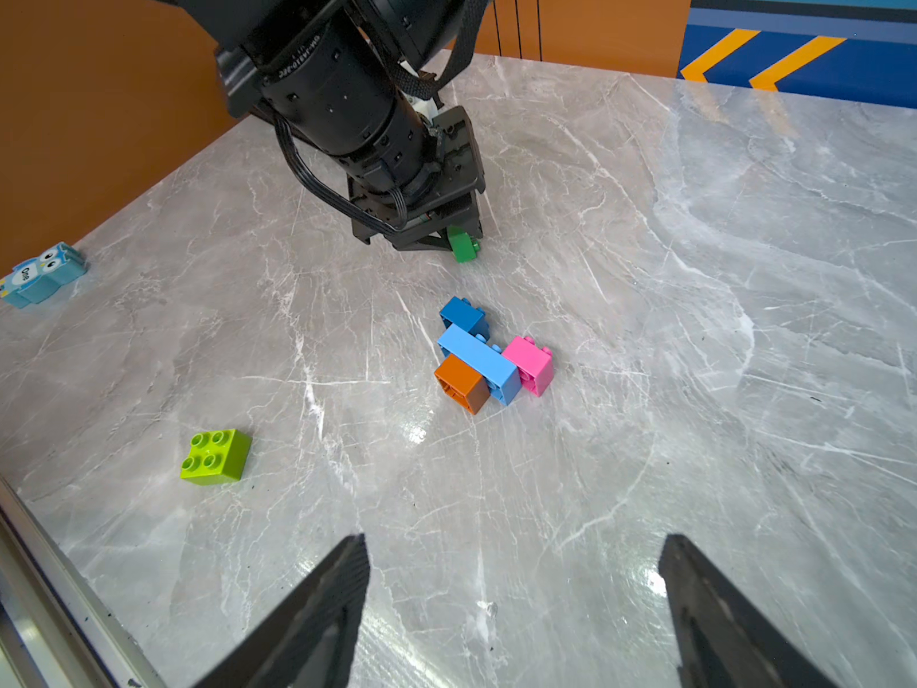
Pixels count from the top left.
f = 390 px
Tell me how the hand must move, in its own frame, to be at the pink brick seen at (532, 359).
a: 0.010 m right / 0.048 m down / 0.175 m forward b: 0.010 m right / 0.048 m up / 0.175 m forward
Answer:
a
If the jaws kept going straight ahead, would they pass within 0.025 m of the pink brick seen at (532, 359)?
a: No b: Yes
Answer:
a
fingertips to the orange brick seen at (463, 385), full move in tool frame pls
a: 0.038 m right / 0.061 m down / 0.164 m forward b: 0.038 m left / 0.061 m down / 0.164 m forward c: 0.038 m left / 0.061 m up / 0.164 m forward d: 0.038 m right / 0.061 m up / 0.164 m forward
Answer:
b
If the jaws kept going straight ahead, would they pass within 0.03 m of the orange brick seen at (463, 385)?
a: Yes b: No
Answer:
b
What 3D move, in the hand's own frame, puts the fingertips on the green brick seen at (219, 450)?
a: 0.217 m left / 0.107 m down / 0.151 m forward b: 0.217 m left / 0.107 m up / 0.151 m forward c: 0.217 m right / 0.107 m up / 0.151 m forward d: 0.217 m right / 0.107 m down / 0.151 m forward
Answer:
a
